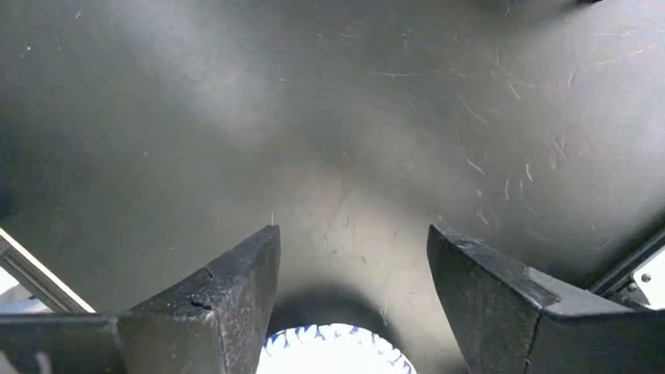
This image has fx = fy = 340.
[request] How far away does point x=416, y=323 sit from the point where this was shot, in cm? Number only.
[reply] 32.8
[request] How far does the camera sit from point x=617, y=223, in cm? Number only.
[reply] 32.2
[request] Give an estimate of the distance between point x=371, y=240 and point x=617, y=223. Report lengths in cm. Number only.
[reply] 23.9
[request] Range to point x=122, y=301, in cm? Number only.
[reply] 30.4
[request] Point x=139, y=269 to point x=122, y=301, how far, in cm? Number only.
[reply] 3.6
